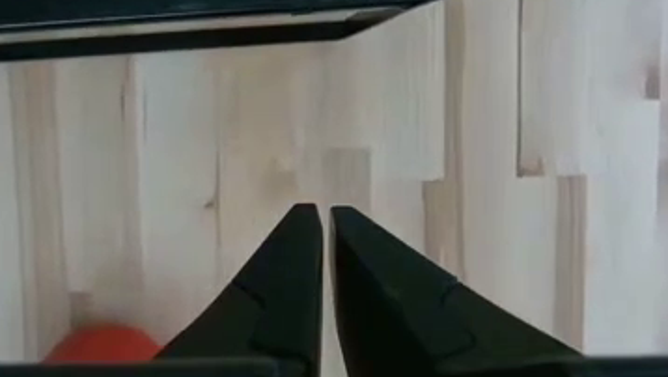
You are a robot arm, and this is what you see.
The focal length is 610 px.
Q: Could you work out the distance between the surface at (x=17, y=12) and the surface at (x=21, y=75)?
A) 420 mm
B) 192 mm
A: B
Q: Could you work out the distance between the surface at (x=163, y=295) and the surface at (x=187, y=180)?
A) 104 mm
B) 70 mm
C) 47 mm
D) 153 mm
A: B
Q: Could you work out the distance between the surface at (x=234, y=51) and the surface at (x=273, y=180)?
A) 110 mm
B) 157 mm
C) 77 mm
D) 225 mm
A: C
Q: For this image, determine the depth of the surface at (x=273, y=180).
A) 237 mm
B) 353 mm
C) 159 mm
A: B
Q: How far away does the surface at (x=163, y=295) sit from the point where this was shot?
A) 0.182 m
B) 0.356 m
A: B
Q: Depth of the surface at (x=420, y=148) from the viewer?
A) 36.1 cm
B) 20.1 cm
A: A
